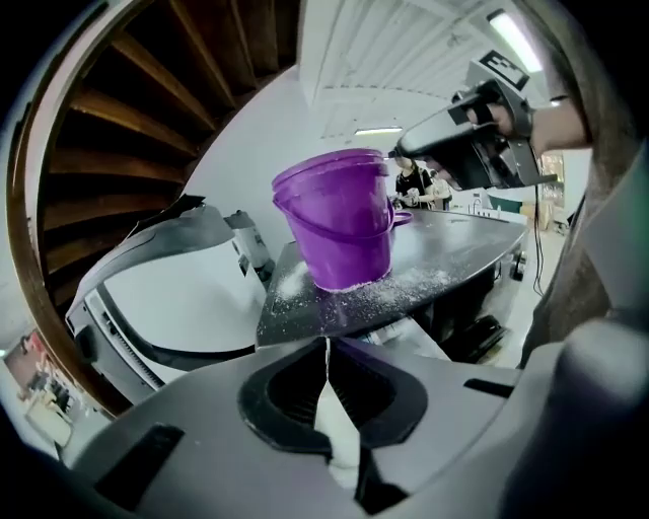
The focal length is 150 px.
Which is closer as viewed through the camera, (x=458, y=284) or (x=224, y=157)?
(x=458, y=284)

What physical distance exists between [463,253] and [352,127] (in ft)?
12.907

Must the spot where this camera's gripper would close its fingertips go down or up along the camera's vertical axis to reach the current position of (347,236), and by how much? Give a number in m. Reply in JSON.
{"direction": "up", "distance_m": 0.083}

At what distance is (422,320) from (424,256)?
0.111 metres

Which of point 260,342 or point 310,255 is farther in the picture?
point 310,255

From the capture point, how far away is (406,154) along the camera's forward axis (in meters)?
0.134

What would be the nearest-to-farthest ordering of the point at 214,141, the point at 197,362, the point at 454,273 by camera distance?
the point at 454,273 → the point at 197,362 → the point at 214,141

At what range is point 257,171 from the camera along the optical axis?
1195 mm

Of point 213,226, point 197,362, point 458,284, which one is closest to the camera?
point 458,284

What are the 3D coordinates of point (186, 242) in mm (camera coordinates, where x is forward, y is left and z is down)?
(266, 302, -42)

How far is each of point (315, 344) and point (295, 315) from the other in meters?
0.095

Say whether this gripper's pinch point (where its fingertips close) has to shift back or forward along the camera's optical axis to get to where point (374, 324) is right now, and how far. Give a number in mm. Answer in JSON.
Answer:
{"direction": "forward", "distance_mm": 32}

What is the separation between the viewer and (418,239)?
0.976ft

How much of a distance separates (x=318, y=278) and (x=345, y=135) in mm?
4174

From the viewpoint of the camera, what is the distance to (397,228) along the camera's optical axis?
16.25 inches

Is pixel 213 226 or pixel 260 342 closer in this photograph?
pixel 260 342

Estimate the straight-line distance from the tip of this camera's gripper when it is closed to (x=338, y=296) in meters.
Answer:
0.089

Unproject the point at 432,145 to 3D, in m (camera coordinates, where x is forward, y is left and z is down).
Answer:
(0.111, -0.108, -0.116)

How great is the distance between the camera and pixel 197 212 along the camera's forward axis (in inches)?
13.95

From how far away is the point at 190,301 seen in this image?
0.260 metres

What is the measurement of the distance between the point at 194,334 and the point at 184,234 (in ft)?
0.740

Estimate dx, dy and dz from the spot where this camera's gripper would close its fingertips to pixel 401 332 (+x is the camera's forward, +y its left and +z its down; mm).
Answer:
(55, -86, 34)

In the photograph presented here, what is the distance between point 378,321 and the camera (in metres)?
0.142

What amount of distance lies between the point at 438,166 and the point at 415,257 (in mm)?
142

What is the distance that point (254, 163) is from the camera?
3.813ft

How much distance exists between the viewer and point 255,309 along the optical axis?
0.413 metres

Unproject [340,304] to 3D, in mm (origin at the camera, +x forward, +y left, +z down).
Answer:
(182, -20, 52)
